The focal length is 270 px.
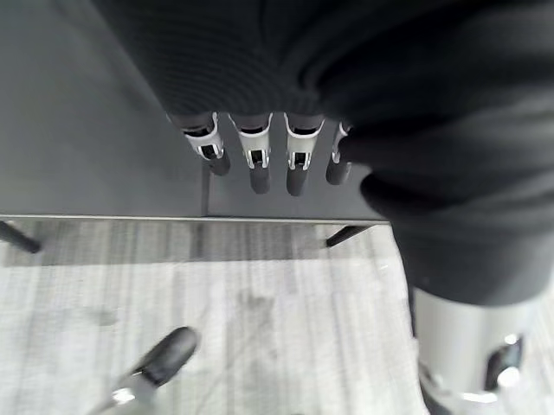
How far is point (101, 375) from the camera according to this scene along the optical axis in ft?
1.613

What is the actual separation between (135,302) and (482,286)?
0.624 meters

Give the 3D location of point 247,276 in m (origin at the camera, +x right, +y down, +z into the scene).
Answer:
(-0.085, 0.123, 0.645)

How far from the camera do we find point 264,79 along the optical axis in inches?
2.48

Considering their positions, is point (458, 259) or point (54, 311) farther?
point (54, 311)

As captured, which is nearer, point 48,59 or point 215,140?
point 215,140

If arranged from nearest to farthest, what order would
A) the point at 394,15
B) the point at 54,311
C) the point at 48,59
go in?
the point at 394,15 < the point at 48,59 < the point at 54,311

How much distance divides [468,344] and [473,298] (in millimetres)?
16

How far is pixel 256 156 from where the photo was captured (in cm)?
14.4

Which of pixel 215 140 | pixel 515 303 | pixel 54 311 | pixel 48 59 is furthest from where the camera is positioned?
pixel 54 311

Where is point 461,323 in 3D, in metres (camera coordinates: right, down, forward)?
(0.047, 0.026, 0.071)

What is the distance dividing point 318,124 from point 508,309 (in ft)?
0.294

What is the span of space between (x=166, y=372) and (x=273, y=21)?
61.5 centimetres

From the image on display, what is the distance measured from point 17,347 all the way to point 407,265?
2.249 feet

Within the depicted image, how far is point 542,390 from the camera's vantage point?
0.765 meters

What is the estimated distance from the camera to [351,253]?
753mm

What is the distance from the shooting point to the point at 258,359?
583 millimetres

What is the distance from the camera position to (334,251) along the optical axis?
0.739 metres

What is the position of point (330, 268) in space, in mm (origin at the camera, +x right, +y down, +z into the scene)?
(128, 116, 716)

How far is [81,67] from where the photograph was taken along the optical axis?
18.0 cm

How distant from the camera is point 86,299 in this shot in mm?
537

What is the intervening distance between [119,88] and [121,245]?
48.1 centimetres

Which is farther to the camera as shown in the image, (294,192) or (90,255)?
(90,255)
